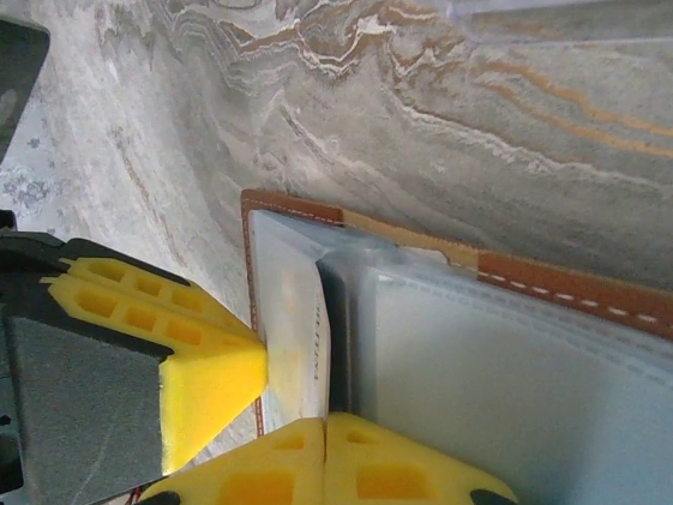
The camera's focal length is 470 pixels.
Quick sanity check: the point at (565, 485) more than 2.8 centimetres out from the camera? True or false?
True

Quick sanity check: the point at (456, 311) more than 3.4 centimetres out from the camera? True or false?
True

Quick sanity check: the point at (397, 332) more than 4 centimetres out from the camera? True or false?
True

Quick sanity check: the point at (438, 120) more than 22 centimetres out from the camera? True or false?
False

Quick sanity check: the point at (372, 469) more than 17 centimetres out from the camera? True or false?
False

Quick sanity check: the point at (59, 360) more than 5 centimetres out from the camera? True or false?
True

